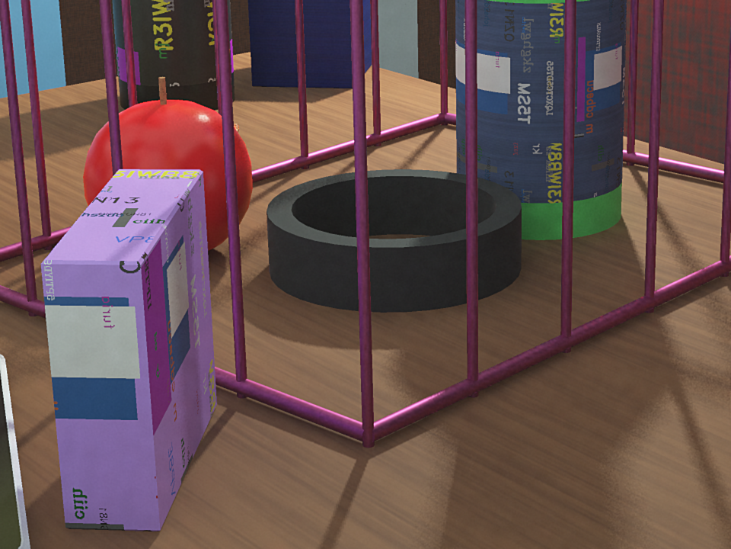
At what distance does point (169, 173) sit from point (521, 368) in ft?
0.426

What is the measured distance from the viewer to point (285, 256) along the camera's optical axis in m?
0.632

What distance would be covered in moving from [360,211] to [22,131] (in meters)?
0.406

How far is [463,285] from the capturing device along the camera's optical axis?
0.620 metres

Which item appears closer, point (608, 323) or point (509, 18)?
point (608, 323)

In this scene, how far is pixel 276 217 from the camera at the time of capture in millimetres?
643

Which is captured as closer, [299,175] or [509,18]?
[509,18]

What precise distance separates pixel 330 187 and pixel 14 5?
2.122ft

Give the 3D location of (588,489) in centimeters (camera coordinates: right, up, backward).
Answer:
(6.1, -5.9, -48.6)

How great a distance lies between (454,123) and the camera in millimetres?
841

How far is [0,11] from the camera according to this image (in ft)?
1.919

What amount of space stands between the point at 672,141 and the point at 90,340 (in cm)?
67.8

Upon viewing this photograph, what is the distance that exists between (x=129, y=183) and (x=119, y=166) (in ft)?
0.192

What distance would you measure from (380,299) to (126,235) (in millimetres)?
168

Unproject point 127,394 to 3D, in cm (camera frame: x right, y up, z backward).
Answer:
(-6.2, -3.1, -45.6)

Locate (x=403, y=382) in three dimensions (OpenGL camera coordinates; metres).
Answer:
(0.012, -0.034, -0.559)

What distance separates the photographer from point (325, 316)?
24.18 inches

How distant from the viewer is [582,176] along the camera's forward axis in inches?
26.74

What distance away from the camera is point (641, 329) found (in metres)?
0.595

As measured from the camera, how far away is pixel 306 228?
2.067ft

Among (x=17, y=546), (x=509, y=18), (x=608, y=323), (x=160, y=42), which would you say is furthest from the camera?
(x=160, y=42)

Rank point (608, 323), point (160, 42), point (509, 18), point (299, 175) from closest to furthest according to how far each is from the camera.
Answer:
point (608, 323) → point (509, 18) → point (299, 175) → point (160, 42)

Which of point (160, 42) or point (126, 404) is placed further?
point (160, 42)
